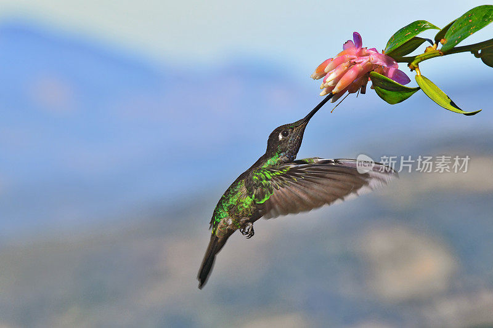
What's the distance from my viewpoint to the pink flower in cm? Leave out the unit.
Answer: 35.6
